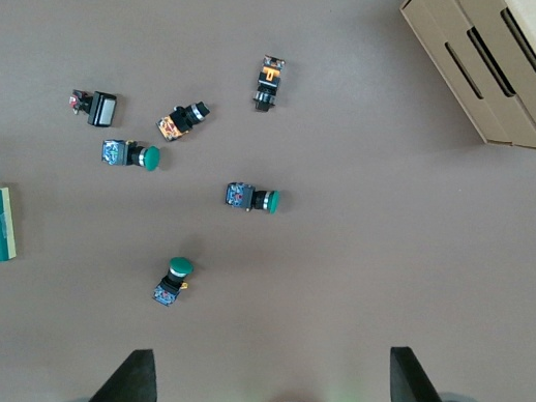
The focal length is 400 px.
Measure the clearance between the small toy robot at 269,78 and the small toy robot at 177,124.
7.2 centimeters
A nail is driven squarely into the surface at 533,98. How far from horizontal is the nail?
0 degrees
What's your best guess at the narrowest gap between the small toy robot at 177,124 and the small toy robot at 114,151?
2.4 centimeters
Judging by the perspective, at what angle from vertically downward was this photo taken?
13 degrees
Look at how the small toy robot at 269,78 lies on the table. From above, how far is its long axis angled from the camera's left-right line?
75 degrees
